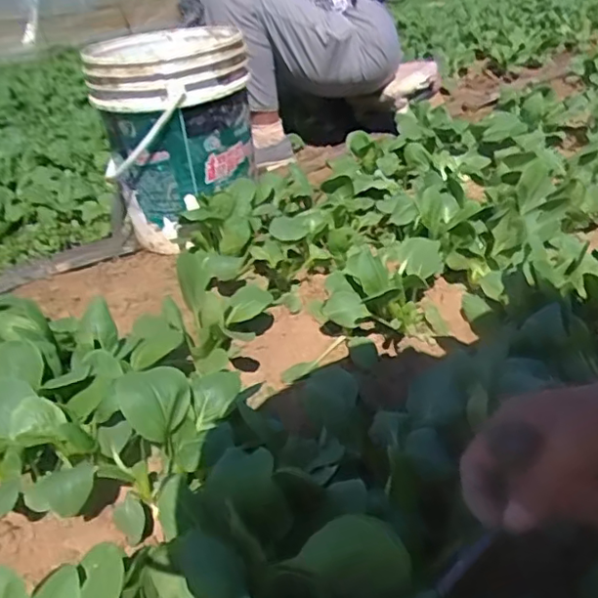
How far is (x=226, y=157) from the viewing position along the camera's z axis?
1.116m

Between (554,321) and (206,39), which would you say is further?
(206,39)

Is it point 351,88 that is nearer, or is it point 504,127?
point 504,127

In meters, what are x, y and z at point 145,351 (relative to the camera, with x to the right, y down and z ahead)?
(-0.176, 0.060, 0.681)

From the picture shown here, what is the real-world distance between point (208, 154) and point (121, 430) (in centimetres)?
62.6

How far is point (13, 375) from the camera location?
1.974ft

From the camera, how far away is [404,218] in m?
1.023

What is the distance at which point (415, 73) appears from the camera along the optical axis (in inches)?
70.67

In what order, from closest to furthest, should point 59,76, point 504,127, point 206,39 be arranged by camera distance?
point 206,39, point 504,127, point 59,76

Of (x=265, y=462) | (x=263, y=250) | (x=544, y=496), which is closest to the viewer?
(x=544, y=496)

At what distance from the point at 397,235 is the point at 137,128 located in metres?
0.487

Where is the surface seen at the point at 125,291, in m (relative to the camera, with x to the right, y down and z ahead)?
(-0.300, -0.013, 1.032)

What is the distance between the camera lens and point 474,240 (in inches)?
35.65

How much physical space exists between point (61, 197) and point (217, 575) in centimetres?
111.1

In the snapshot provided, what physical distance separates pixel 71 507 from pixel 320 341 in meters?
0.416

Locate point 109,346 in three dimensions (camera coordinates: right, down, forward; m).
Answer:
(-0.214, 0.054, 0.676)

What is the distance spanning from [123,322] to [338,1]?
1186 millimetres

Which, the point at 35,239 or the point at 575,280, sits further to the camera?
the point at 35,239

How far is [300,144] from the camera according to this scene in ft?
5.749

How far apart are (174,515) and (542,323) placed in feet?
1.385

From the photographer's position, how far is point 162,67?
3.110 feet

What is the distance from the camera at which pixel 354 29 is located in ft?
5.206

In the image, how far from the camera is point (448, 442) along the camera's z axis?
19.24 inches
